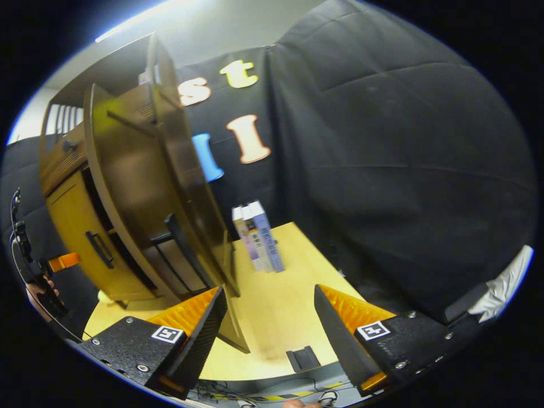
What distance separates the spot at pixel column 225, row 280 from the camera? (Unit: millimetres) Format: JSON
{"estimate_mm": 456}
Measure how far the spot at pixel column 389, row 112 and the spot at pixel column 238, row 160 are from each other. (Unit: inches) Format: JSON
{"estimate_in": 31.7}
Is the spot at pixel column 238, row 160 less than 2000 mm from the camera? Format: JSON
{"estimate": true}
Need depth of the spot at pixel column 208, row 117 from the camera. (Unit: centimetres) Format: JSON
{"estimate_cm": 89.9}
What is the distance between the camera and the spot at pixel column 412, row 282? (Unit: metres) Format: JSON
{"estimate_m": 0.447}
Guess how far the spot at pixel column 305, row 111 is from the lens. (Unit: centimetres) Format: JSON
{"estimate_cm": 72.5}
